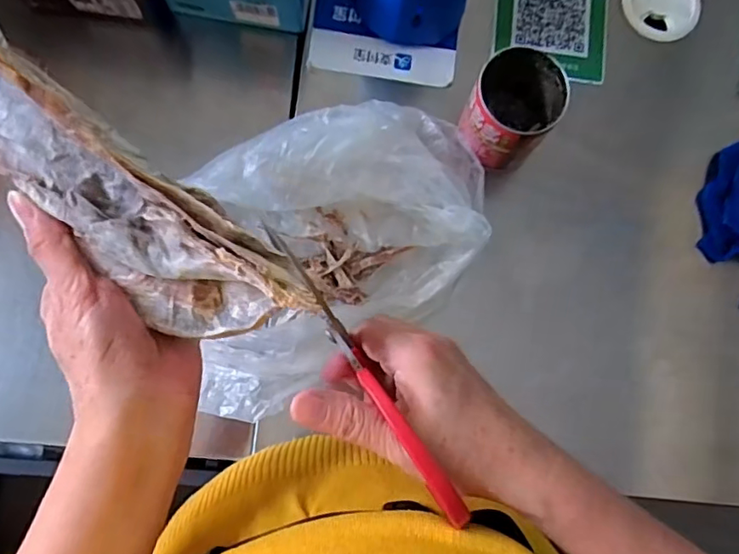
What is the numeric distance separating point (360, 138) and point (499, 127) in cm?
9.8

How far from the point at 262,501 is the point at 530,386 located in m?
0.235

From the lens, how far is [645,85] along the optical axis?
0.486 m

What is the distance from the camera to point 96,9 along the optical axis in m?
0.447

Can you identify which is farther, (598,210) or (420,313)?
(598,210)

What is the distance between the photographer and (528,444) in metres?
0.254

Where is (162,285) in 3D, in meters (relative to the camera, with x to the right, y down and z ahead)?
(-0.101, 0.005, 0.273)

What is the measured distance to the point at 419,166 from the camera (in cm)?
40.4

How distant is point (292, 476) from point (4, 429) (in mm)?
236

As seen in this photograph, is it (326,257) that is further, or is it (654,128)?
(654,128)

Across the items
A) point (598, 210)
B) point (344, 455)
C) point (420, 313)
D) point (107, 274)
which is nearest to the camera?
point (107, 274)

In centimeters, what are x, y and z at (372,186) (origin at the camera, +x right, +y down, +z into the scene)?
(0.3, -6.5, 40.9)

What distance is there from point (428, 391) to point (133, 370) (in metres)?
0.137

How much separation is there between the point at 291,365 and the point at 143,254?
0.534ft

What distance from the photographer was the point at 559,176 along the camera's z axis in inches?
18.34

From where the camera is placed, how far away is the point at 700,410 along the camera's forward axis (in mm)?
1782

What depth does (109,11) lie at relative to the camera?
44.9 centimetres

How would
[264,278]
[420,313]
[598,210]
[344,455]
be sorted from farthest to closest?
[598,210]
[420,313]
[344,455]
[264,278]

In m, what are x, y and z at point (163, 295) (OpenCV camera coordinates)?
(-0.100, 0.010, 0.274)

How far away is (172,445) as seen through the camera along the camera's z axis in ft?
0.891

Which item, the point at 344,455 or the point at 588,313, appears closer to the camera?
the point at 344,455

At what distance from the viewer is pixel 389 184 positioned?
0.409 m

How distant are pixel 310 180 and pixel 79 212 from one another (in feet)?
0.554
